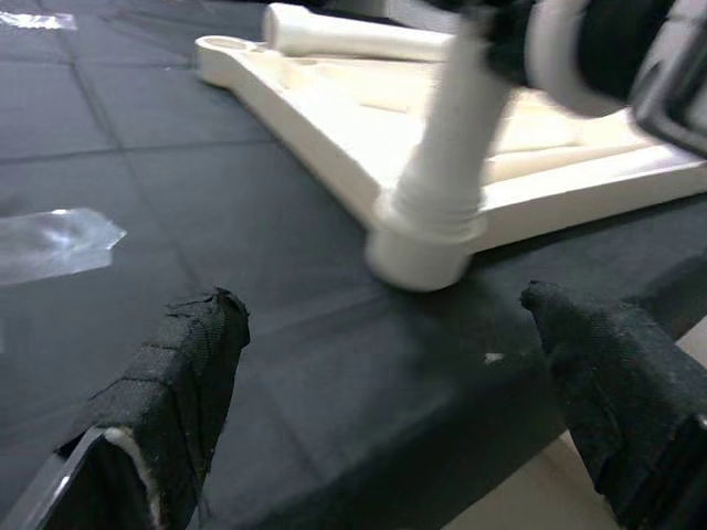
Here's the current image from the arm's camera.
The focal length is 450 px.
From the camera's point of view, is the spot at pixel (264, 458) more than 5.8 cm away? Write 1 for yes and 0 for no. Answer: 1
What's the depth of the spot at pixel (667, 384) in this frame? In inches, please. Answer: 2.5 in
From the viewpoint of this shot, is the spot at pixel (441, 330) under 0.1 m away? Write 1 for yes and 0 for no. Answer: 0
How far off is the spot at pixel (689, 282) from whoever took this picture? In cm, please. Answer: 28.6 cm
